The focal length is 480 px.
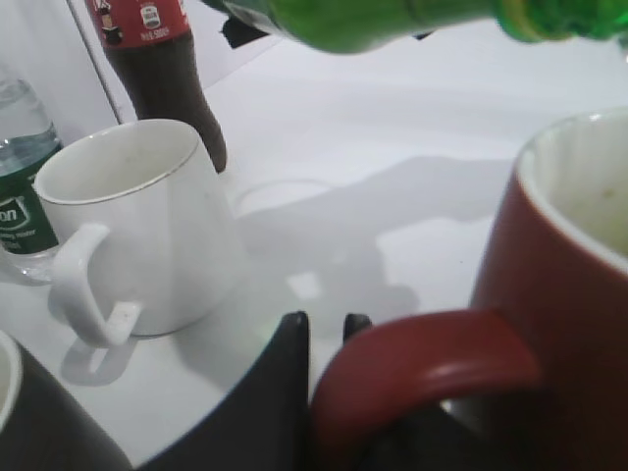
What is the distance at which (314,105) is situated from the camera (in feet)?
1.566

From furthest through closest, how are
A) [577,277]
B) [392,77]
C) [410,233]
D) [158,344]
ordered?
[392,77]
[410,233]
[158,344]
[577,277]

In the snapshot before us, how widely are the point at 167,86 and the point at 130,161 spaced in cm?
8.1

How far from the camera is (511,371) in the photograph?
2.65 inches

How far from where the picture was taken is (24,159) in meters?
0.269

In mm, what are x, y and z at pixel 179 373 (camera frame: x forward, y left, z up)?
(236, 66, -75)

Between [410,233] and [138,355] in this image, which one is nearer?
[138,355]

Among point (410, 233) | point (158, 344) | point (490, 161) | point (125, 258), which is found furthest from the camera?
point (490, 161)

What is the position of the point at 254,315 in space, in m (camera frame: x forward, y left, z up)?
(0.259, 0.032, -0.052)

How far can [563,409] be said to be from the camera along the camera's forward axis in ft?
0.220

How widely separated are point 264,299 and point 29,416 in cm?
14.3

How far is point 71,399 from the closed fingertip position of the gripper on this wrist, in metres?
0.101

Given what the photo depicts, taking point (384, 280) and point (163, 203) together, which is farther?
point (384, 280)

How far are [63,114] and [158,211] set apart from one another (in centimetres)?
25.9

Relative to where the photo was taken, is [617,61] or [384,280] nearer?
[384,280]

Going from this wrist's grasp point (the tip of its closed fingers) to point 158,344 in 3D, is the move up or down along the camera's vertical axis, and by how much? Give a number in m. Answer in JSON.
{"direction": "down", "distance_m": 0.030}

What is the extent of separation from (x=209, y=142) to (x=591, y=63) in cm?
36.4

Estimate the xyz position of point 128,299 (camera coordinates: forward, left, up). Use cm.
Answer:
(23.8, 9.1, -3.9)

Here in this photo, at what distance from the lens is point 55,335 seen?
0.269 metres

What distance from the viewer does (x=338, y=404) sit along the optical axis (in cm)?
7.1

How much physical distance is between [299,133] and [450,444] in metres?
0.382

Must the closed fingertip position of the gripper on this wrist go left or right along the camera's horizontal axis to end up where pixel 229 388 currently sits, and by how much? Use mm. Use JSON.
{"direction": "left", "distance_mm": 42}

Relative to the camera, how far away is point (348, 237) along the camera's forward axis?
30.2cm

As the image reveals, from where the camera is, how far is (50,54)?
40.2cm

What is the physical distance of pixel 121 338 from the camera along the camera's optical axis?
222mm

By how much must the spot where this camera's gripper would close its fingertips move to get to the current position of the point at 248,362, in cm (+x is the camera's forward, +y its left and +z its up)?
(11.5, 3.4, -3.4)

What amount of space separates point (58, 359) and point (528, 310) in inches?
10.00
